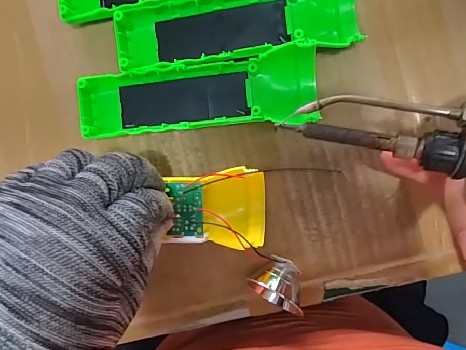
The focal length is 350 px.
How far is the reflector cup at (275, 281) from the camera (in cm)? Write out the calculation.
Endpoints: (282, 257), (282, 310)
True size: about 3.6 cm
Size in the image = 310 - 257 = 53 px
Distance from the camera = focal length * true size / size in the image = 350 * 3.6 / 53 = 23.8 cm
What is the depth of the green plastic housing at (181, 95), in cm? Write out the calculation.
Endpoints: (78, 117), (315, 77)
True size: about 16.5 cm
Size in the image = sqrt((315 - 78)^2 + (117 - 77)^2) = 240 px
Distance from the camera = focal length * true size / size in the image = 350 * 16.5 / 240 = 24.1 cm
